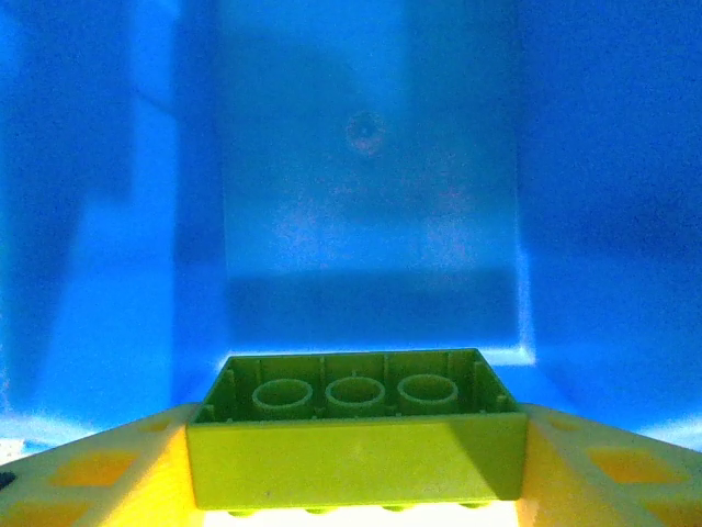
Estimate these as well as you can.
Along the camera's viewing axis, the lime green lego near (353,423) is 3 inches out.
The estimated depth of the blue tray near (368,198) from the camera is 7 inches.
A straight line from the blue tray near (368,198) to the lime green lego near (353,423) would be 5 inches long.
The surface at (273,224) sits 7 inches from the camera.
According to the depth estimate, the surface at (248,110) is 7 inches from the camera.
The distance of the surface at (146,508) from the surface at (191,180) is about 5 inches.
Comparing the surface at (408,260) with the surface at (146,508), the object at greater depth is the surface at (408,260).
